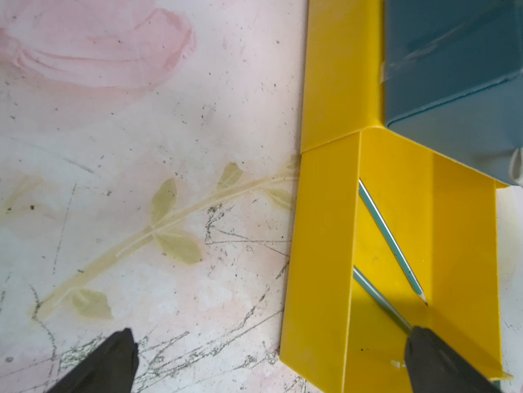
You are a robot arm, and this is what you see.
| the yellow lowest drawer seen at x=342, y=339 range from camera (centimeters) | 15.2 |
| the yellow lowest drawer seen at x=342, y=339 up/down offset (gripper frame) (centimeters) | 4.9 down |
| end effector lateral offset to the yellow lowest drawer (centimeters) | 3.7 to the right |
